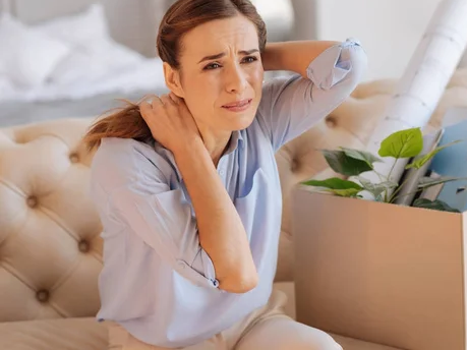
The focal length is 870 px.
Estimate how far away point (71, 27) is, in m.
4.543
